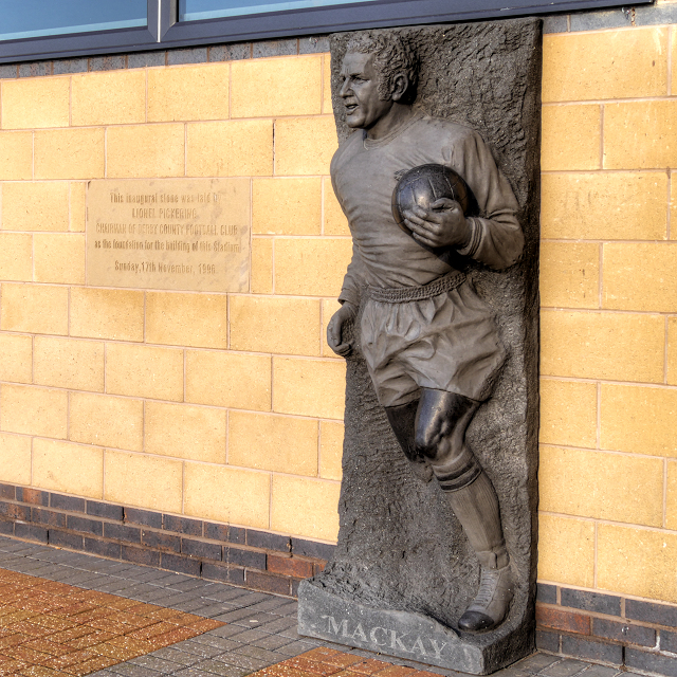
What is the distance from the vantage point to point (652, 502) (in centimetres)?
406

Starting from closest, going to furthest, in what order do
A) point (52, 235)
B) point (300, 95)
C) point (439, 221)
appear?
1. point (439, 221)
2. point (300, 95)
3. point (52, 235)

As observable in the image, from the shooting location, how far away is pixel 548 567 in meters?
4.29

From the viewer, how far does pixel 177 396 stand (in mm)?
5328

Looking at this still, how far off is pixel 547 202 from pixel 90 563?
9.76 ft

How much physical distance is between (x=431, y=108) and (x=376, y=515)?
5.50 feet

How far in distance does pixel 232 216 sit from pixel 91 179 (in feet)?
3.01

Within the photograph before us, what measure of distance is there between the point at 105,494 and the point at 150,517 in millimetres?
328

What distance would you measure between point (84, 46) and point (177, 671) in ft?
10.4

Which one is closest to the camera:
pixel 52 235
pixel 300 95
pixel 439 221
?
pixel 439 221

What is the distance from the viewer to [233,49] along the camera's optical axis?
503 centimetres

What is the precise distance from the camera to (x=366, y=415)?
14.8 ft

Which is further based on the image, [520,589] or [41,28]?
[41,28]

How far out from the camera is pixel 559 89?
163 inches

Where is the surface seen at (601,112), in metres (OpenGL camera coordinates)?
(0.99, 0.85, -4.06)

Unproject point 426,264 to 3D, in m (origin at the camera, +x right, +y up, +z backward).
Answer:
(0.33, 0.28, -4.08)

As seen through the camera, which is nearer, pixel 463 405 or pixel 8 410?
pixel 463 405

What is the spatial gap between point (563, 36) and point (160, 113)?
81.8 inches

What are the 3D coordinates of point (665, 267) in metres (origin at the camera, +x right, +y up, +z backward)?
(1.21, 0.26, -3.98)

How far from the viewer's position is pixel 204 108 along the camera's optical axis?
5.13 m

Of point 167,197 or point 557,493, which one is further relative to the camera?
point 167,197

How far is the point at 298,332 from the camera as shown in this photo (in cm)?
493

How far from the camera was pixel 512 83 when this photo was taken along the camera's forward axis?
4086 millimetres
